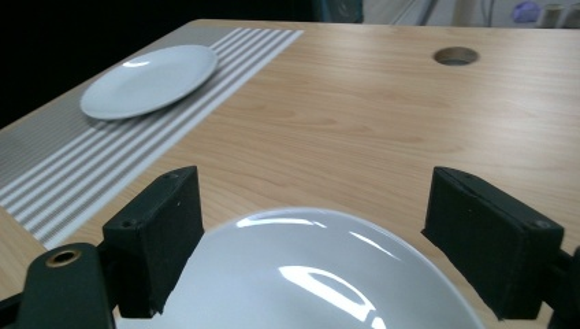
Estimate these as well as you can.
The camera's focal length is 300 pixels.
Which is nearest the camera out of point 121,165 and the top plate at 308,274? The top plate at 308,274.
